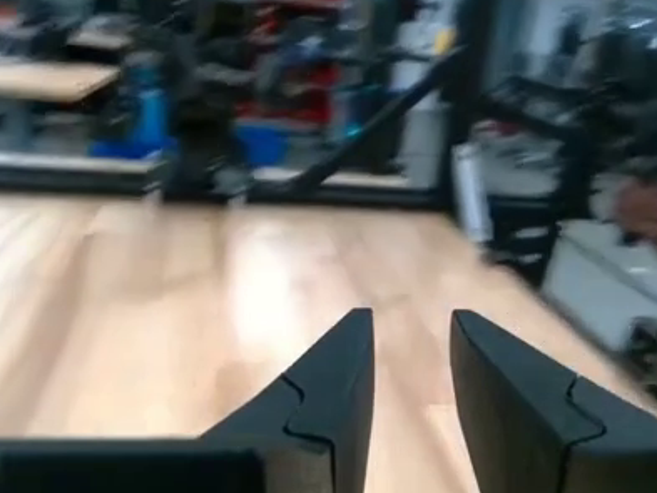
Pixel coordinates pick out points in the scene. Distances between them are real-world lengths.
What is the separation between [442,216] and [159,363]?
0.505m

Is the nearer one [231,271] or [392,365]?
[392,365]

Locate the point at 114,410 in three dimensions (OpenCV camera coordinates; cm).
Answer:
(-13.2, 10.2, 34.5)

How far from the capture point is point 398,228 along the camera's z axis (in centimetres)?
72.2

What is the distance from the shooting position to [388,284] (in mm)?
552

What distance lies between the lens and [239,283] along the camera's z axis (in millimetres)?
523

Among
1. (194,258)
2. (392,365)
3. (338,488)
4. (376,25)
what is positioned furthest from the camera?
(376,25)

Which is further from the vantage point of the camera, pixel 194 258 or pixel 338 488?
pixel 194 258

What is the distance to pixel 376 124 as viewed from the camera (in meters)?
0.775

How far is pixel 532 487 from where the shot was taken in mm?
66

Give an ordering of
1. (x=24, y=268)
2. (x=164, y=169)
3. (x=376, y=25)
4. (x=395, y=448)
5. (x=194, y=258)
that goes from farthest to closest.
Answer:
(x=376, y=25) → (x=164, y=169) → (x=194, y=258) → (x=24, y=268) → (x=395, y=448)

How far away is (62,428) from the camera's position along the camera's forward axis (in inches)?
12.93

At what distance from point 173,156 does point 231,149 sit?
78mm

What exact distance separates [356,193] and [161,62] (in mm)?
339

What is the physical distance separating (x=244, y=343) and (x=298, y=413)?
37.2cm

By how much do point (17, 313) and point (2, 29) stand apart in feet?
9.161

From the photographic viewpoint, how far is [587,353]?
18.31 inches

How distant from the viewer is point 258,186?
752 mm

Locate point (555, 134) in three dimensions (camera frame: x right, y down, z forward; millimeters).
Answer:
(353, -174, 815)

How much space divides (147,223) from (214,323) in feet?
0.756

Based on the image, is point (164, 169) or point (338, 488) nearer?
point (338, 488)

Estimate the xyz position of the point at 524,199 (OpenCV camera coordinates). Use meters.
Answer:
(0.308, -0.074, 0.832)

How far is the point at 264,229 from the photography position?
25.98 inches
